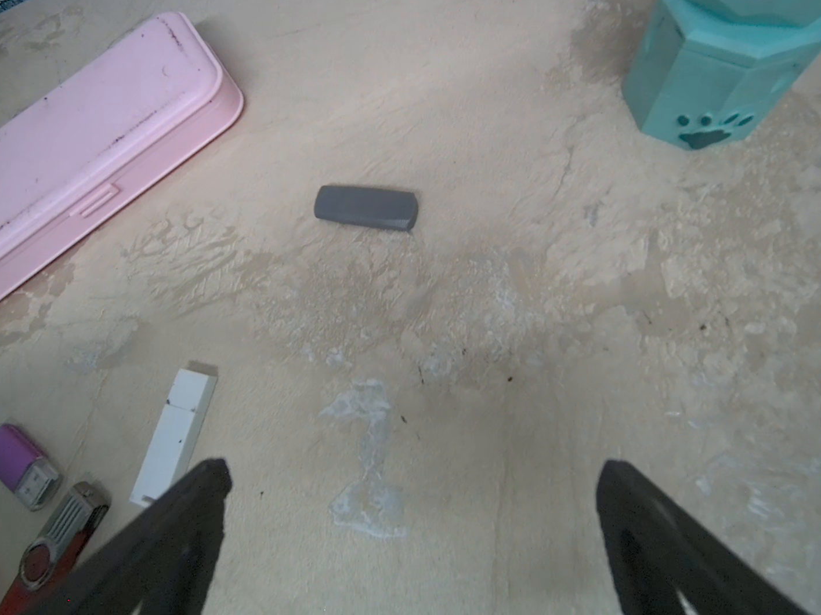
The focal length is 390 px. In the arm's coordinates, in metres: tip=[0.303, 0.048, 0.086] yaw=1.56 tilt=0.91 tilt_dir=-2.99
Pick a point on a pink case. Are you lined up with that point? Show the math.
Pink case: at (46, 178)
Where the gripper would land, going straight down: (451, 475)
Error right in the picture ≈ -0.226 m
Error up in the picture ≈ 0.139 m
Picture right, in the arm's axes = (cos(yaw), sin(yaw)) = (cos(1.56), sin(1.56)) = (0.011, 1.000)
Picture up, in the arm's axes = (-sin(yaw), cos(yaw)) = (-1.000, 0.011)
Move = error right × picture right + error up × picture up = -0.226 × (0.011, 1.000) + 0.139 × (-1.000, 0.011) = (-0.141, -0.224) m
New position = tip + move = (0.303, 0.048) + (-0.141, -0.224) = (0.162, -0.176) m
Distance to move = √((-0.141)² + (-0.224)²) = 0.265 m
Lined up (within 0.02 m)? 0.265 ≥ 0.02, so no
